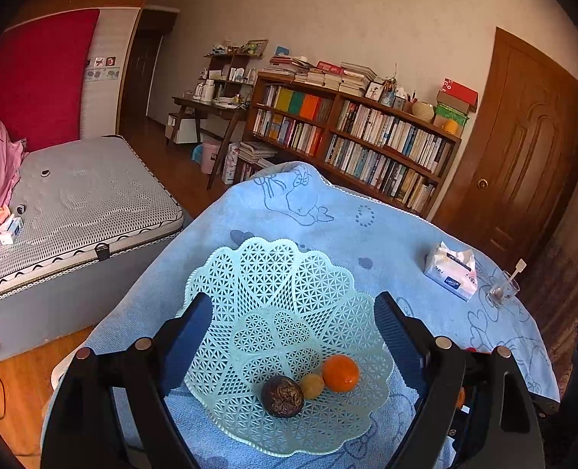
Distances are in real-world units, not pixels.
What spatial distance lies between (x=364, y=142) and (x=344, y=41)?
2.814ft

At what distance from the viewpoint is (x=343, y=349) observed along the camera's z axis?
23.9cm

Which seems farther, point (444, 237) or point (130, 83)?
point (130, 83)

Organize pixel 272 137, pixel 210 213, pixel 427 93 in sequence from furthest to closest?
pixel 272 137 > pixel 427 93 > pixel 210 213

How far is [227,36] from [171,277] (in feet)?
10.29

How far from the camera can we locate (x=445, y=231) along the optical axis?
131.5cm

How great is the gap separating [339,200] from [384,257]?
185mm

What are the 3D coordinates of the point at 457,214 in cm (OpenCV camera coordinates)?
(108.9, -13.1, 124.0)

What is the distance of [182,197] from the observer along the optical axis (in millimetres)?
1823

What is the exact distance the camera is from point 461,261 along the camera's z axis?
406mm

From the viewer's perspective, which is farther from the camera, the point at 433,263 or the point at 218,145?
the point at 218,145

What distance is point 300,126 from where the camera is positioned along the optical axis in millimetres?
1650

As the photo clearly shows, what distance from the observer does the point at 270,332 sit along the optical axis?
0.753ft

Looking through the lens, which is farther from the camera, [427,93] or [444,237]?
[427,93]

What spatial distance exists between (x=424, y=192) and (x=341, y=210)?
973 millimetres

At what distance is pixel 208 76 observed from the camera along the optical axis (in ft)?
7.21

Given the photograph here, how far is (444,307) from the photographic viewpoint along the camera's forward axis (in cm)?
35.1

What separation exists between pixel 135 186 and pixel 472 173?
196.3 centimetres

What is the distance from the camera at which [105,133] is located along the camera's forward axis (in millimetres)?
2252

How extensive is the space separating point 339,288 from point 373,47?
5.505 ft

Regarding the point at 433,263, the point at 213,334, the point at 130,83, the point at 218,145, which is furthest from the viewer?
the point at 130,83

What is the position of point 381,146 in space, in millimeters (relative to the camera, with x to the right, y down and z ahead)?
(570, -546, 1303)

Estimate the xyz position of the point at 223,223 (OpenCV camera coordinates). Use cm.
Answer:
(-8.6, -1.4, 30.1)
